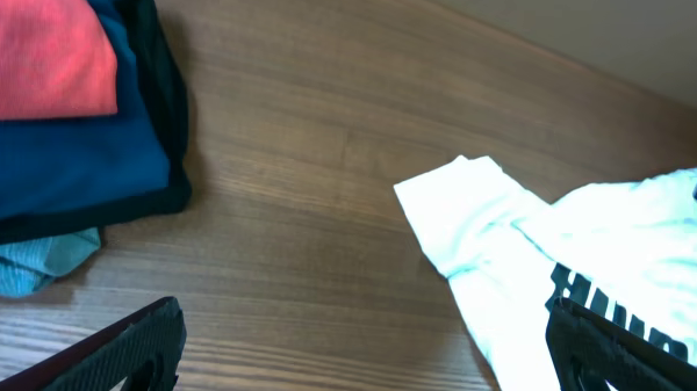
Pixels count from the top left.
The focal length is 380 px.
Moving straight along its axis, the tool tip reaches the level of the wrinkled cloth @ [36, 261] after 11 centimetres.
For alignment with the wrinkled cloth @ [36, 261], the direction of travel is left.
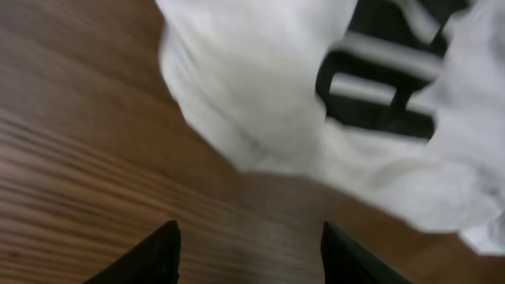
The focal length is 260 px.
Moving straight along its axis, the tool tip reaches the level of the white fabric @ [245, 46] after 7 centimetres.
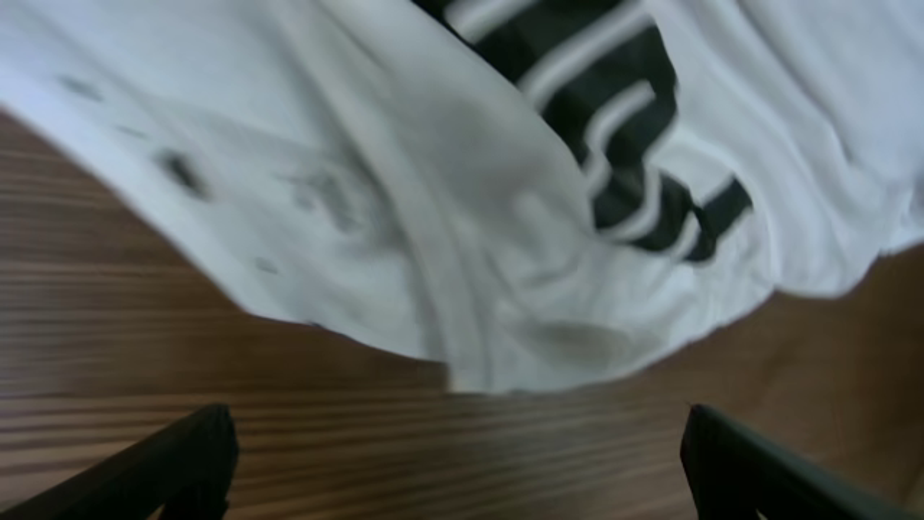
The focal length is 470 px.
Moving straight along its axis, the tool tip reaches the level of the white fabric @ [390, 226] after 7 centimetres.
